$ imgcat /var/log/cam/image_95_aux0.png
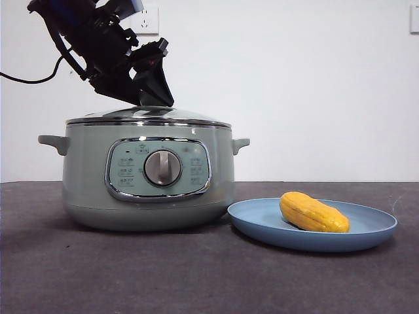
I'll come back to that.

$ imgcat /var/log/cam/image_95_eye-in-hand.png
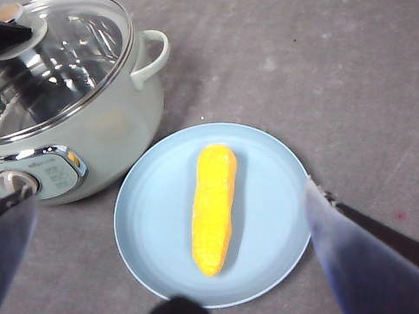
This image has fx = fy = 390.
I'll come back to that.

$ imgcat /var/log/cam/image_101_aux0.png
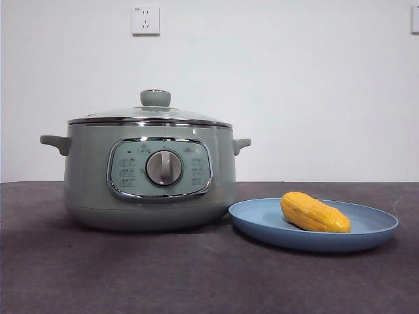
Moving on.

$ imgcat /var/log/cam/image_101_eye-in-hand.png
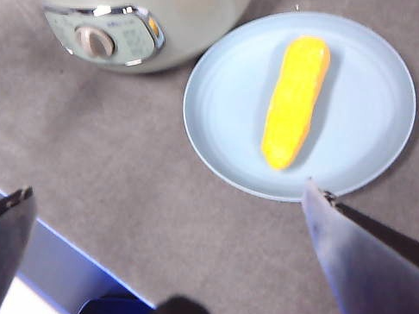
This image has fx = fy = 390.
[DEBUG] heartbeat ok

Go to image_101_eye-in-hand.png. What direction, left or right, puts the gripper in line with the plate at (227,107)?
right
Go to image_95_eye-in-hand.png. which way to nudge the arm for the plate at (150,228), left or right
left
